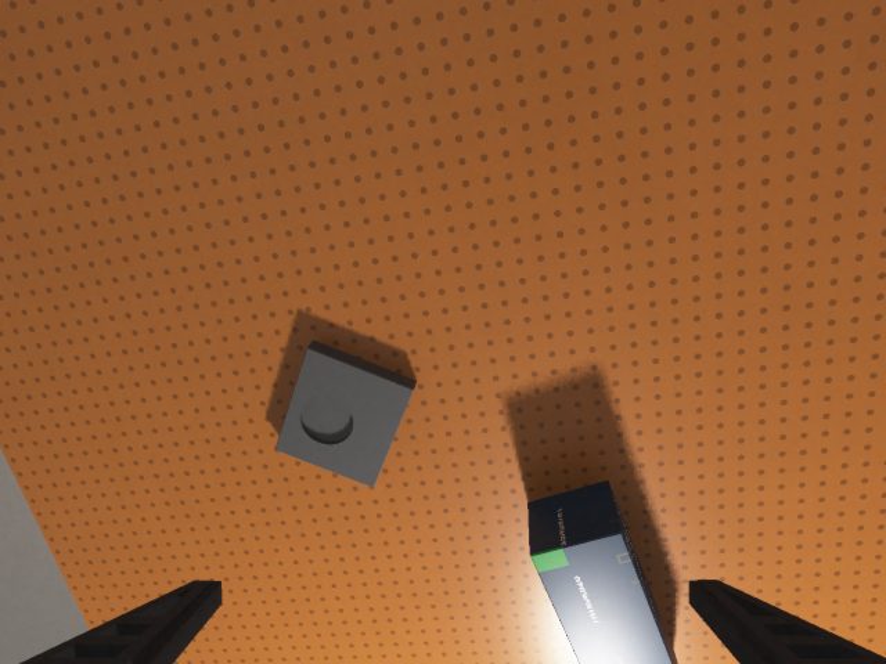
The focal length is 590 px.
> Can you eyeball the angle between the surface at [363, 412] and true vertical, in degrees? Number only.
90
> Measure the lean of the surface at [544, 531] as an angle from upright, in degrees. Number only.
0
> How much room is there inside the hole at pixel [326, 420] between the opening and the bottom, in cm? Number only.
0.3
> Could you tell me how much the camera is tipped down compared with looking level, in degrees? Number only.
68
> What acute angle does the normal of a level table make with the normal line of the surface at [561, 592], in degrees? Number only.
0
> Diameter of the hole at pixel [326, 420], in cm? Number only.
3.1
